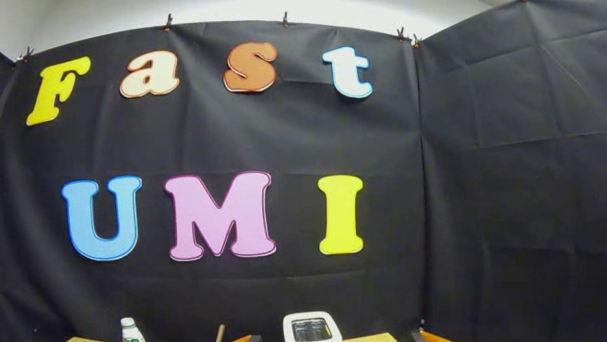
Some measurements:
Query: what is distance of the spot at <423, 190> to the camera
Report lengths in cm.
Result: Around 121.5 cm.
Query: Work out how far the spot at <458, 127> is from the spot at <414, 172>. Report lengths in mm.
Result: Around 299 mm.
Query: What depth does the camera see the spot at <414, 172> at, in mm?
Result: Around 1223 mm.
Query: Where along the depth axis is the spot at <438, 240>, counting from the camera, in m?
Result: Around 1.115 m.
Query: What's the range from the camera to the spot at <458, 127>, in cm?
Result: Around 111.2 cm.
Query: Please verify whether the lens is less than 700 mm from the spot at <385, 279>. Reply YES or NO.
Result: NO.
